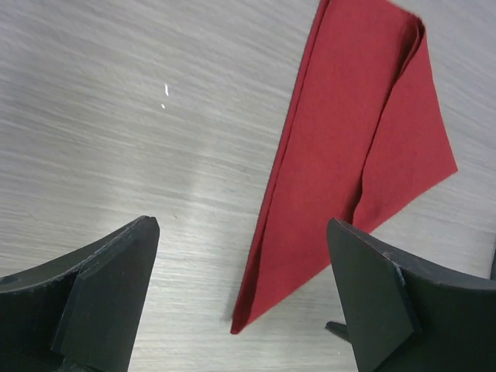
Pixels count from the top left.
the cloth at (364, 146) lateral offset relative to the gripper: 7 inches right
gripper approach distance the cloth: 9 inches
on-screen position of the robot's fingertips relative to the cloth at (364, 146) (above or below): below
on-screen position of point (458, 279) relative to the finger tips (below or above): below
